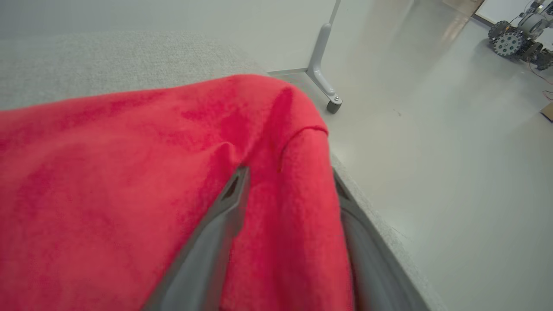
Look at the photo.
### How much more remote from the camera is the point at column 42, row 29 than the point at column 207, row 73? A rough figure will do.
about 184 millimetres

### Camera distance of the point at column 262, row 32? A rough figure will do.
about 640 millimetres

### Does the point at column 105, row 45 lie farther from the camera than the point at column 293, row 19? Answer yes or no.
no

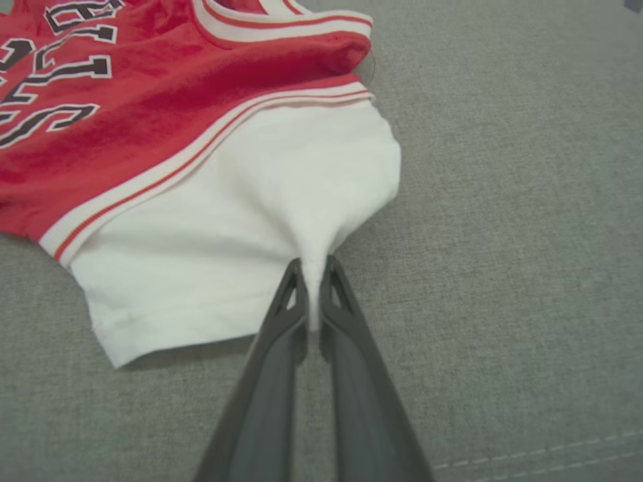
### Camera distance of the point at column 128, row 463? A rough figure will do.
about 101 millimetres

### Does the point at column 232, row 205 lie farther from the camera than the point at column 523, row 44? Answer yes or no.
no

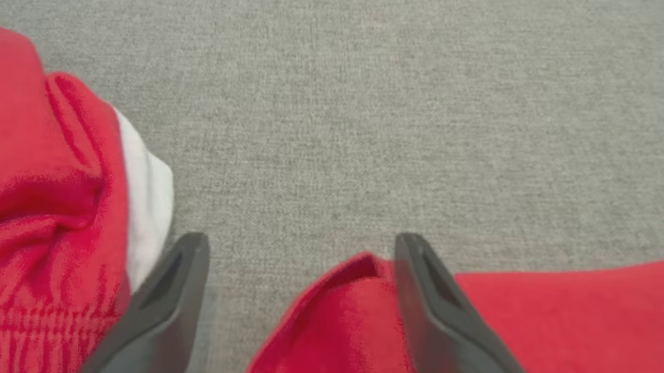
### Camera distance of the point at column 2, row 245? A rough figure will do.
about 87 millimetres

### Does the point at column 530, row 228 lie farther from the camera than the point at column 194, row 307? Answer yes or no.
yes

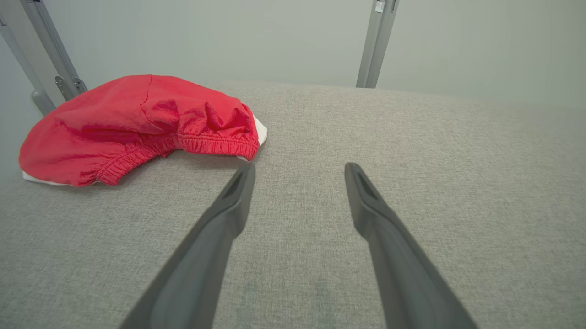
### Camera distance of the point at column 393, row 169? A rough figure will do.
about 236 millimetres

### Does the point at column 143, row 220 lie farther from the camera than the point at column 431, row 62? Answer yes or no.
no

